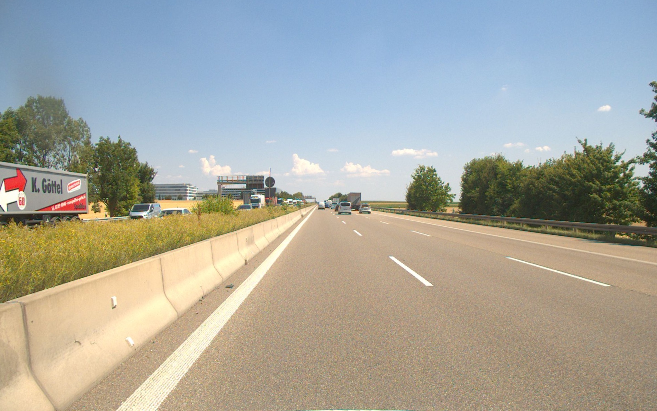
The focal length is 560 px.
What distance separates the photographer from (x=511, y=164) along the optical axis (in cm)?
5007

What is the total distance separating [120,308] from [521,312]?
5558 millimetres

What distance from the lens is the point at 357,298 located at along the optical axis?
9484mm

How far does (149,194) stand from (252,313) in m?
74.3

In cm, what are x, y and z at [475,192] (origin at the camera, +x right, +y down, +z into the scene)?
(1554, -130, 5880)

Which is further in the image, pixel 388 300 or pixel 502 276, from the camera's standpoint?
pixel 502 276

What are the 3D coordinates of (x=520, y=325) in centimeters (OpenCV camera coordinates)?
(252, 150, 733)

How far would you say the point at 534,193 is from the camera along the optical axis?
42.1 meters

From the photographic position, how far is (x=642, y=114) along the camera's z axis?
2776 cm

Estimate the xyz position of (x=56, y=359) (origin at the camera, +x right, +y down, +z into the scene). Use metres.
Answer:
(-2.12, 1.14, 4.37)

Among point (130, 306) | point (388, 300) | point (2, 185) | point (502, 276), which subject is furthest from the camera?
point (2, 185)

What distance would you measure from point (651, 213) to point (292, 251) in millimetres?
18935

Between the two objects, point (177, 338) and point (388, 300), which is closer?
point (177, 338)

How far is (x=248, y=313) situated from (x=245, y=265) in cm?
606

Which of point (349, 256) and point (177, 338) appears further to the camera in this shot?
point (349, 256)

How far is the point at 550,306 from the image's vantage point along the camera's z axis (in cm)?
881

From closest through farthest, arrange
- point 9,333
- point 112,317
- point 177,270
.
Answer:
point 9,333
point 112,317
point 177,270

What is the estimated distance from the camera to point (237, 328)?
7.06 meters

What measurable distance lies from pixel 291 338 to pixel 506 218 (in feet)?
125

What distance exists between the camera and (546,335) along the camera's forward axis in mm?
6706

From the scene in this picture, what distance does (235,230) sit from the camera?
15397 mm

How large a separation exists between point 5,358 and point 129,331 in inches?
83.8

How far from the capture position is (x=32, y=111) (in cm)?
4892
